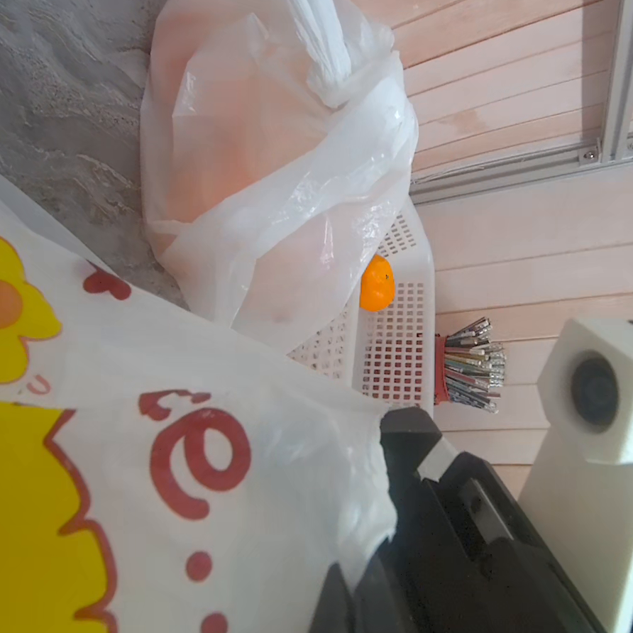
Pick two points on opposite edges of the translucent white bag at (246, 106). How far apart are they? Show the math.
Real size ≈ 19.7 cm
Endpoints: (147, 90), (416, 135)
Size in the image = √((416 - 147)² + (135 - 90)²) = 273 px
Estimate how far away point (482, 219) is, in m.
0.810
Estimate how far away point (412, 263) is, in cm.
67.3
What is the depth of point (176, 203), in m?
0.318
